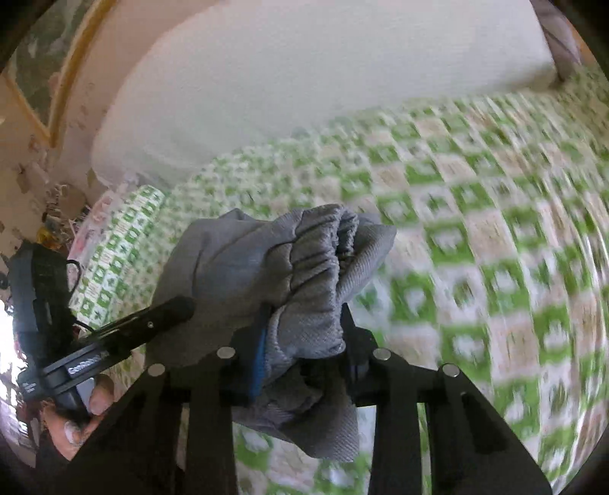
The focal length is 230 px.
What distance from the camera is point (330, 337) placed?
0.091 metres

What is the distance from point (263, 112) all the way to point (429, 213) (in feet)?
1.267

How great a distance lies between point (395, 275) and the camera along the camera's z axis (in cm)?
17.4

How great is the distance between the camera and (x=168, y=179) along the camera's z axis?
569 millimetres

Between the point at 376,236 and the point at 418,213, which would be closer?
the point at 376,236

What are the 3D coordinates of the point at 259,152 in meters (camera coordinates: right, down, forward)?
(-0.084, -0.197, 0.432)

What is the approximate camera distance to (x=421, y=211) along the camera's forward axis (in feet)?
0.624

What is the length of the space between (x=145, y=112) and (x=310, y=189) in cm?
49.9

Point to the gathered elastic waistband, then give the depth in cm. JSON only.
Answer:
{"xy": [327, 259], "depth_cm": 11.5}

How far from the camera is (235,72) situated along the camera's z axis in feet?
1.153

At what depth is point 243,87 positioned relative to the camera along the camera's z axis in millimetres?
375

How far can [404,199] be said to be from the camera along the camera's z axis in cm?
20.5

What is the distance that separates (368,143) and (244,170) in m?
0.239

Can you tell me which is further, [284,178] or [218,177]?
[218,177]

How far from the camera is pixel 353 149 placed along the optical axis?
0.287 m

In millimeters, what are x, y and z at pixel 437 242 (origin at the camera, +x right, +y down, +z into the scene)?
(110, -8, 168)

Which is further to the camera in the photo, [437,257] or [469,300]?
[437,257]

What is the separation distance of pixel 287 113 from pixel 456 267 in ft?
1.336
